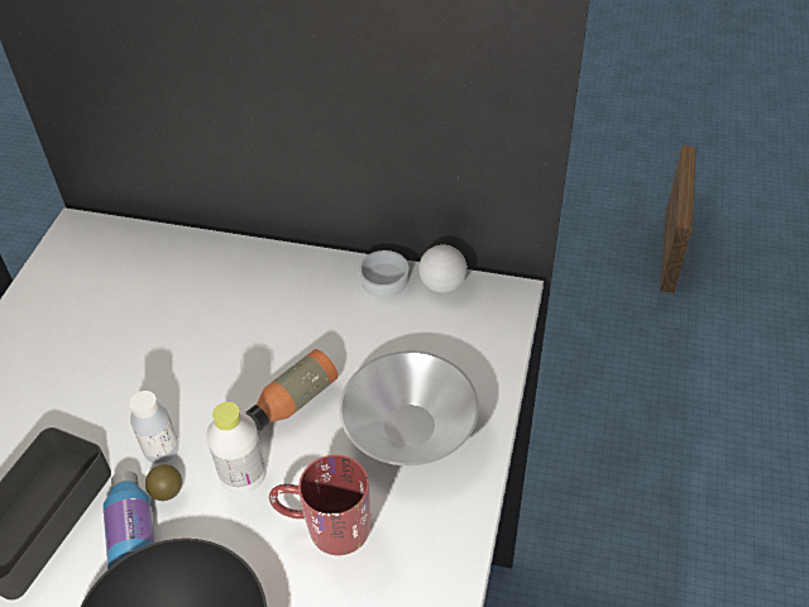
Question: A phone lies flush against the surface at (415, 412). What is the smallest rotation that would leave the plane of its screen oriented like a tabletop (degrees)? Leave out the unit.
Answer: 1

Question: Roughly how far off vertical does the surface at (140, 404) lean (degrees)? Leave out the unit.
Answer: 89

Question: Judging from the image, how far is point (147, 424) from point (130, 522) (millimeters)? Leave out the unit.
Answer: 116

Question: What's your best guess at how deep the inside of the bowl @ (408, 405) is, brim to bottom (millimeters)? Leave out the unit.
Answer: 42

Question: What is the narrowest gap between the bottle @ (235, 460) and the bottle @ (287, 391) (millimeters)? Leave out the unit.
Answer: 25

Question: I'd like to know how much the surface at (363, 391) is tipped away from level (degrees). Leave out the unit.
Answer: 41

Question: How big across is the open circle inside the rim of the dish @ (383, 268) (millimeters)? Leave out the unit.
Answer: 63

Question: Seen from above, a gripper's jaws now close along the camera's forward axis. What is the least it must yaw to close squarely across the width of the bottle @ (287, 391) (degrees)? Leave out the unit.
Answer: 46

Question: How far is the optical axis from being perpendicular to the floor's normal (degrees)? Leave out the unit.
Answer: 48

